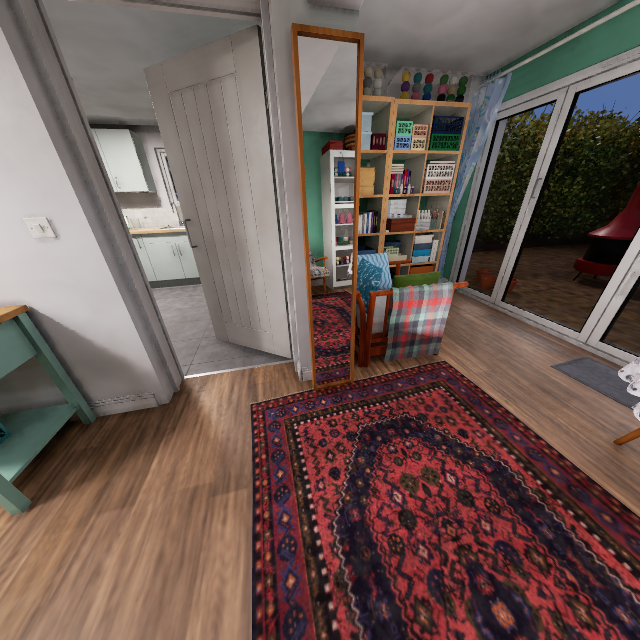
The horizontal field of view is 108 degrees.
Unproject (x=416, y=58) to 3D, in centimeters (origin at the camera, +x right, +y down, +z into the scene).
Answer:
(92.0, -249.4, 220.5)

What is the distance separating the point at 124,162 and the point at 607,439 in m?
5.515

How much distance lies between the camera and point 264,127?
4.256ft

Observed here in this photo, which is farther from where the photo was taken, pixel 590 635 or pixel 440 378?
pixel 440 378

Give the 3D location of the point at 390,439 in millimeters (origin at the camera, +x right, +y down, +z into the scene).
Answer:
(402, 681, 1317)

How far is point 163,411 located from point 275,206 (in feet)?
5.055

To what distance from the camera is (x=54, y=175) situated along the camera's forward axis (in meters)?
0.987

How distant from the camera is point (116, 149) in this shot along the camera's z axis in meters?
3.131

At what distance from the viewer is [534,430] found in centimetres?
135.2

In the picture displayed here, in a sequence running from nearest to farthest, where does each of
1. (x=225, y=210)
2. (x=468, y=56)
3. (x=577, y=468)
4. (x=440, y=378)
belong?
(x=577, y=468) < (x=225, y=210) < (x=440, y=378) < (x=468, y=56)

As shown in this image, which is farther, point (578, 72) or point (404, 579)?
point (578, 72)

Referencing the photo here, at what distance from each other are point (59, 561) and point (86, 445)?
593 millimetres

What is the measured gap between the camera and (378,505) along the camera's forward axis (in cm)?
103.5

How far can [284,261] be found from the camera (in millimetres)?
1585

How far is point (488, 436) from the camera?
1.318 meters

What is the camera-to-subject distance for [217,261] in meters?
1.886

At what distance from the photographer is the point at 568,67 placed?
6.263ft

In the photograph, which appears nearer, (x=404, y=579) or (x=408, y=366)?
(x=404, y=579)

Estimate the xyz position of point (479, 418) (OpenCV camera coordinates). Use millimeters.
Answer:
(984, 608, 1426)

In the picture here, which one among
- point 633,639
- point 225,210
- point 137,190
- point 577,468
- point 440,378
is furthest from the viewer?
point 137,190

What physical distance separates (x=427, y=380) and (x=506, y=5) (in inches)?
106.63

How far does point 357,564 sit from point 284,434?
653mm

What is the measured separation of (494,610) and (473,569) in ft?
0.317
